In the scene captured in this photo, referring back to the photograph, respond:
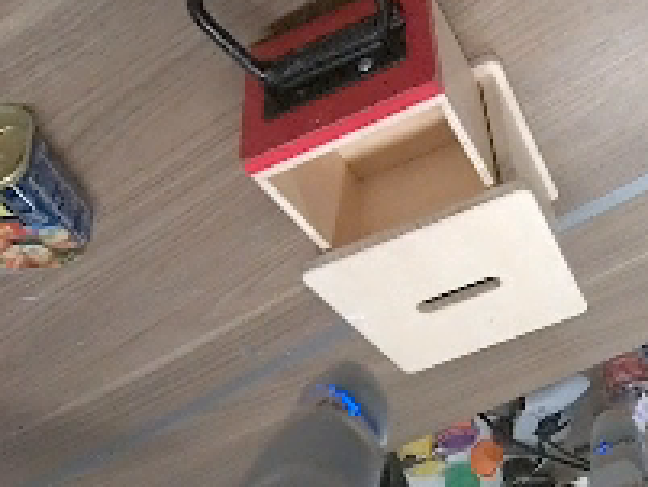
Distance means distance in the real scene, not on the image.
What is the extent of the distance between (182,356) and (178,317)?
60 millimetres

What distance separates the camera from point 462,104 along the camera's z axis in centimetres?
40.0

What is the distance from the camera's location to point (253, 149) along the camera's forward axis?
40.8cm

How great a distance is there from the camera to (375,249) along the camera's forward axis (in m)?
0.434

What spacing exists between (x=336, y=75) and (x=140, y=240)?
25.9cm

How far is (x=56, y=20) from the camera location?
0.464 m

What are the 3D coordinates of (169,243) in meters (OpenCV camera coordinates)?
(-0.108, 0.002, 0.611)

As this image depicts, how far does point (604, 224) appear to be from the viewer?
0.597 m

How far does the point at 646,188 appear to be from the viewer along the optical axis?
1.852 ft

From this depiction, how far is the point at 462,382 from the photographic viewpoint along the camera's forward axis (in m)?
0.809

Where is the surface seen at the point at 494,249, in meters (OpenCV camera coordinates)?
(0.106, 0.003, 0.436)

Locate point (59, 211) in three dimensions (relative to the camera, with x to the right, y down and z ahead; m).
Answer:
(-0.152, -0.016, 0.517)

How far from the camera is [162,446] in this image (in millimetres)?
888

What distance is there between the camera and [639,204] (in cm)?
58.1

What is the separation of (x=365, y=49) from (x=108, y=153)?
216mm

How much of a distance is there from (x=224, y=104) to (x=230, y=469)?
1.857 feet
